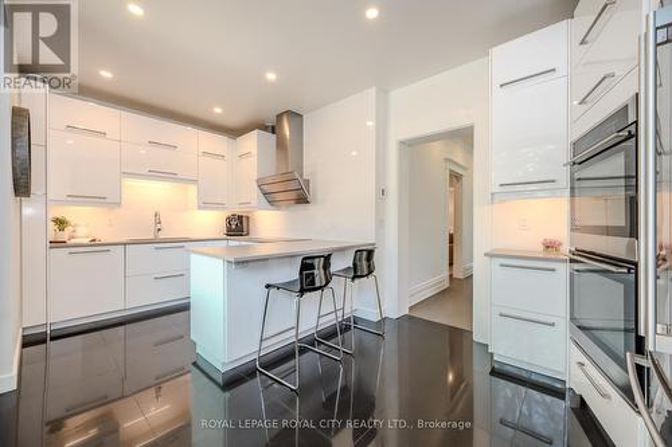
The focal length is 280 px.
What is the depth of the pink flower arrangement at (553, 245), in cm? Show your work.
Endpoints: (542, 245), (562, 245)
True size ≈ 15.9 cm
Size in the image = 562 - 542 = 20 px
Distance from the camera = focal length × true size / size in the image = 280 × 15.9 / 20 = 222.6 cm
